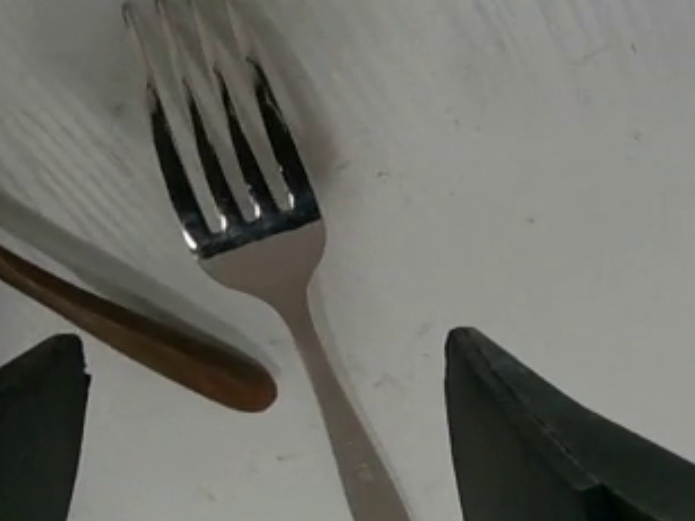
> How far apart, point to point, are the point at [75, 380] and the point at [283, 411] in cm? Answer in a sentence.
Measured point to point, the point at [75, 380] and the point at [283, 411] are 9.2 cm apart.
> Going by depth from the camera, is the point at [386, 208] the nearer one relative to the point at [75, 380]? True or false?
false
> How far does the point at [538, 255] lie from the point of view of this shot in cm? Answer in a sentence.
The camera sees the point at [538, 255] at a depth of 21.3 cm.
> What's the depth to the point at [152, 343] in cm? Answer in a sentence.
Measured from the camera, the point at [152, 343] is 20.0 cm away.
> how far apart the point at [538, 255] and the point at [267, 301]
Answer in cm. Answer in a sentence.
The point at [267, 301] lies at a distance from the point at [538, 255] of about 6.5 cm.
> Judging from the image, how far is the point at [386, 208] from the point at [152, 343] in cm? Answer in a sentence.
A straight line from the point at [386, 208] to the point at [152, 343] would be 6.1 cm long.
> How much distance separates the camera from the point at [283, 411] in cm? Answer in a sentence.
The point at [283, 411] is at a depth of 22.9 cm.
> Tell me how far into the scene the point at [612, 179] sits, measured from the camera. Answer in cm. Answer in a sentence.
The depth of the point at [612, 179] is 20.4 cm.
